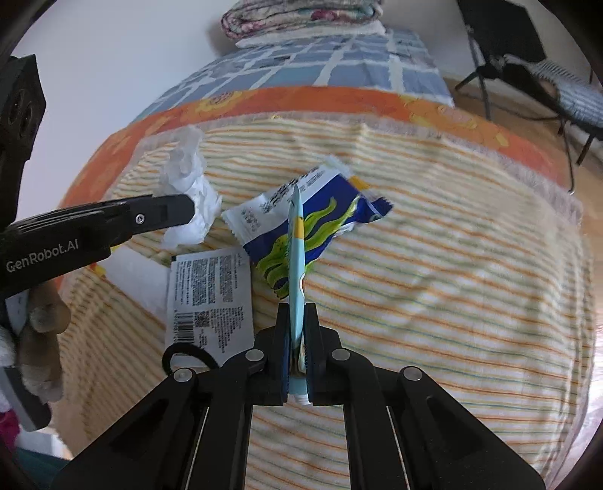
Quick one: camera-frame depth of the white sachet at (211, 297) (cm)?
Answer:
The camera is 13.4cm from the white sachet at (211, 297).
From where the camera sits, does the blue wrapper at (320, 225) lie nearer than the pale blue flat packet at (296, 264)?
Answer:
No
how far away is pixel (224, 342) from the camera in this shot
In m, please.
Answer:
Roughly 0.123m from the viewpoint.
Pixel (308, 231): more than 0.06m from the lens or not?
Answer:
Yes
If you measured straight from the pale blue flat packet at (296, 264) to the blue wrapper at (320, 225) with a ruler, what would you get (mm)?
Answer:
Best guess: 41mm.
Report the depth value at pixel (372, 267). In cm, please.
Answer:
13.7cm, roughly.
